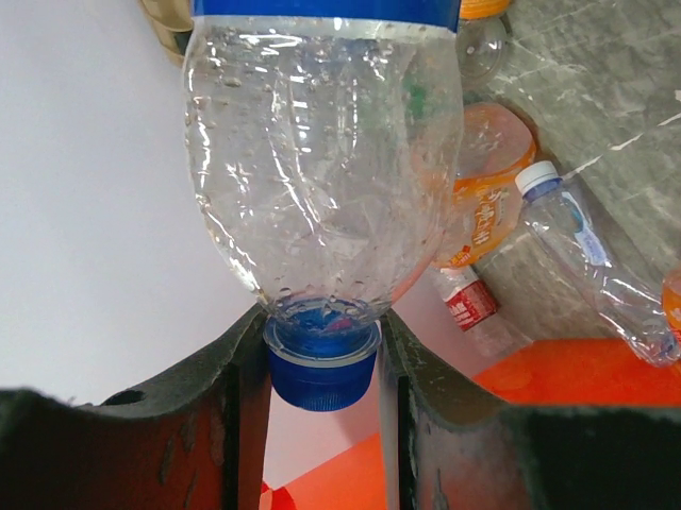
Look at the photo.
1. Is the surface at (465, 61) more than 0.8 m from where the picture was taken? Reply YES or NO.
NO
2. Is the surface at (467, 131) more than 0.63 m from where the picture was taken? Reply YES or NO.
NO
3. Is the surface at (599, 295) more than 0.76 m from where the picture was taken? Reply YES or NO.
NO
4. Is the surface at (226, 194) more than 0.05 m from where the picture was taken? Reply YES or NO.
YES
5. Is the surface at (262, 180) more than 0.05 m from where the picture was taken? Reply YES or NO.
YES
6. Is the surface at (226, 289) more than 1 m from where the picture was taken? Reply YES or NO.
NO
